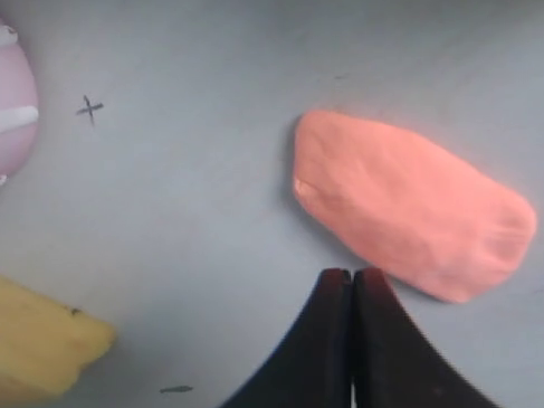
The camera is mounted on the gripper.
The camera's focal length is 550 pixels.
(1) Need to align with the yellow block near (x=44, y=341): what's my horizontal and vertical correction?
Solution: 10.2 cm left, then 5.0 cm down
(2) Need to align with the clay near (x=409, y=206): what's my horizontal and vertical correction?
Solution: 1.6 cm right, then 0.8 cm up
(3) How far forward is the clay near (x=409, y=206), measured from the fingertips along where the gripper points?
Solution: Around 3.7 cm
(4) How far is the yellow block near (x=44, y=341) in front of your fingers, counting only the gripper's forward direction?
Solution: Around 5.4 cm
